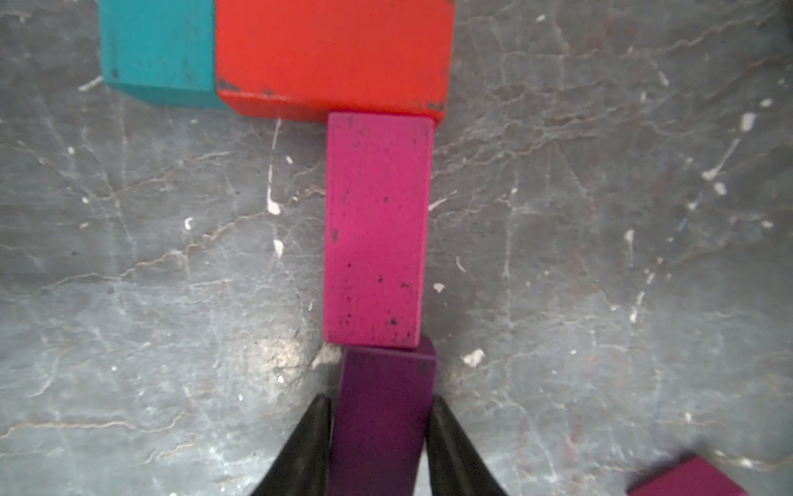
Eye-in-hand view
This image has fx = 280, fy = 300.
<question>Determine whether the teal block at column 158, row 46 is within 0.06 m of the end-effector fingertips.
A) Yes
B) No</question>
<answer>B</answer>
<question>Check which is nearer my gripper tips — the red block at column 335, row 56 or the magenta block at column 377, row 227.
A) the magenta block
B) the red block</question>
<answer>A</answer>
<question>How far from the camera would you say the purple block at column 382, row 420 is?
A) 0.08 m
B) 0.13 m</question>
<answer>A</answer>
